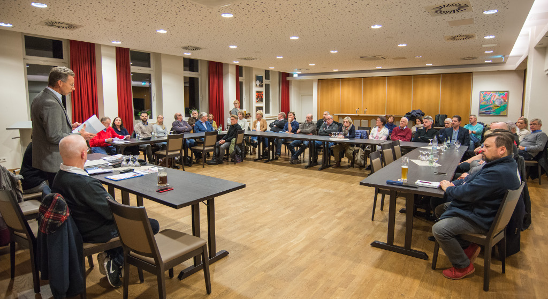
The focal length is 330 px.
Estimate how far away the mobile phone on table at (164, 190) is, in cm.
268.8
